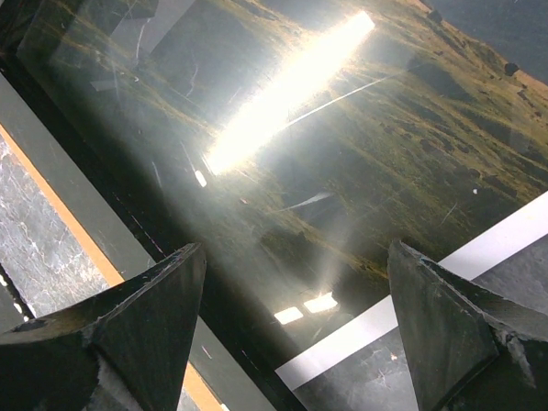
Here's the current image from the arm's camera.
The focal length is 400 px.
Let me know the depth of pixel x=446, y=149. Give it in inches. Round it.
Approximately 5 inches
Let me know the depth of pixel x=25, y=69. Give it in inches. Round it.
Approximately 8 inches
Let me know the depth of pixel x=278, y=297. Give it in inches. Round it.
Approximately 7 inches
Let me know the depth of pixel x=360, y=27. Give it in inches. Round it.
Approximately 6 inches
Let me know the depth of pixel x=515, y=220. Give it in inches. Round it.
Approximately 5 inches
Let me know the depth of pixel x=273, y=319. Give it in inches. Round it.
Approximately 7 inches
